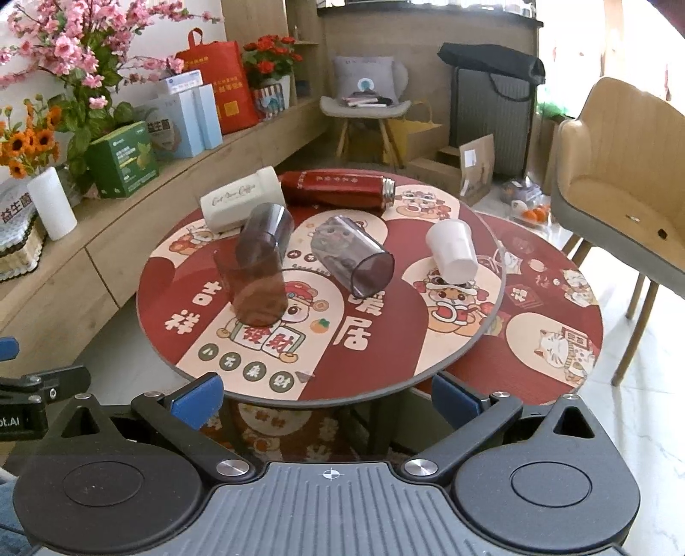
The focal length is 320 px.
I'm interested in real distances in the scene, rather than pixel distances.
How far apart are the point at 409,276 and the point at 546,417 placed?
1.127ft

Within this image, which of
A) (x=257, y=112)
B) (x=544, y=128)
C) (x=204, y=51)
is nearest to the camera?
(x=204, y=51)

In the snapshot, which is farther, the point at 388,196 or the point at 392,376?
the point at 388,196

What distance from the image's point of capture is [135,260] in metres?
0.79

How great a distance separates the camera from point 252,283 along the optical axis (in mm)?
319

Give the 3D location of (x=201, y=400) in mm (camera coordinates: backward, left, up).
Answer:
(-105, 47, -37)

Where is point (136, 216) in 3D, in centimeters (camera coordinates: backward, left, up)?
(-75.2, 54.4, 22.8)

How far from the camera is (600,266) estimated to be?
41.11 inches

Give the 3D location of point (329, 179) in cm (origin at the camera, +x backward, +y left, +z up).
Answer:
(-51.7, 0.3, 20.1)

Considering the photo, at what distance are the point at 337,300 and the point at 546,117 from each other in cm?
183.7

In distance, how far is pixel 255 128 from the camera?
116.0 cm

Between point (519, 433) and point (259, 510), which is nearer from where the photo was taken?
point (259, 510)

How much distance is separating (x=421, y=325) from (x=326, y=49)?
2.01 m

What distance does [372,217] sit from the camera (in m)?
0.52

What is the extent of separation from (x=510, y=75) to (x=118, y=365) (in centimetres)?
209.2

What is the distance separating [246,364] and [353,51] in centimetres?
199.6

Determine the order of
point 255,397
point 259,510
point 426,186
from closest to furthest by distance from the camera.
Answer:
point 259,510 < point 255,397 < point 426,186

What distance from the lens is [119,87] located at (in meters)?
0.78

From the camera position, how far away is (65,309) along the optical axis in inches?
22.98

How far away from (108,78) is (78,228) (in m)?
0.45

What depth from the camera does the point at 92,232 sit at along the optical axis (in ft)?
2.08

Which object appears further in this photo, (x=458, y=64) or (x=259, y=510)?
(x=458, y=64)

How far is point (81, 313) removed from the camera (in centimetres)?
63.6
